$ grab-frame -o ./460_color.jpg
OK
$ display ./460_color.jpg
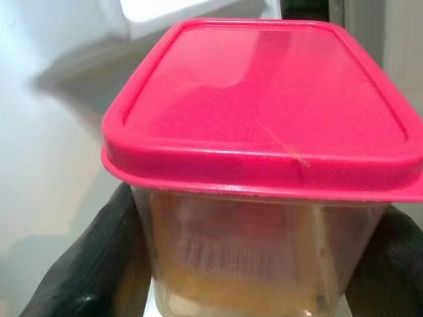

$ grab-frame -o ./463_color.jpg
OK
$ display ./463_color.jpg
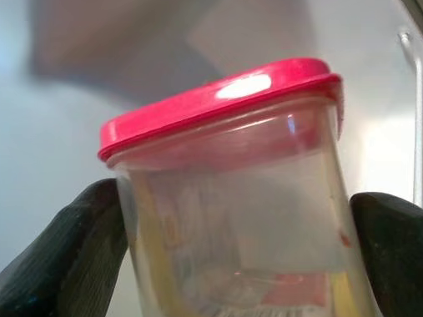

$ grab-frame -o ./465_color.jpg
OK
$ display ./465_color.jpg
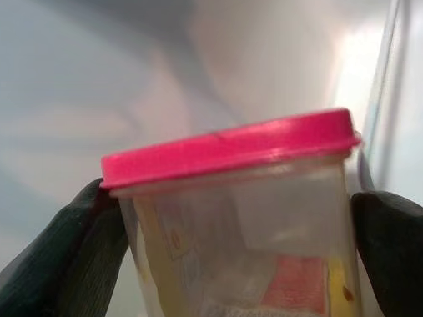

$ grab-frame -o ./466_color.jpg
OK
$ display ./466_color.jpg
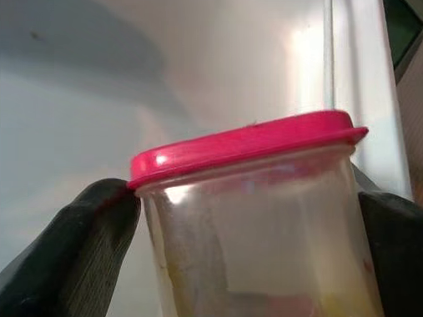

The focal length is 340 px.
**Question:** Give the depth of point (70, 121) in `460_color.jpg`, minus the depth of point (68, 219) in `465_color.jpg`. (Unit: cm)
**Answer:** 7.5

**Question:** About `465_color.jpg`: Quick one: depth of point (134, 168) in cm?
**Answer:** 7.7

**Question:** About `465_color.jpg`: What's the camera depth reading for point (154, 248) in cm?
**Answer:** 8.8

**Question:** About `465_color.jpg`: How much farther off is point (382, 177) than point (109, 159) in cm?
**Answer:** 6.4

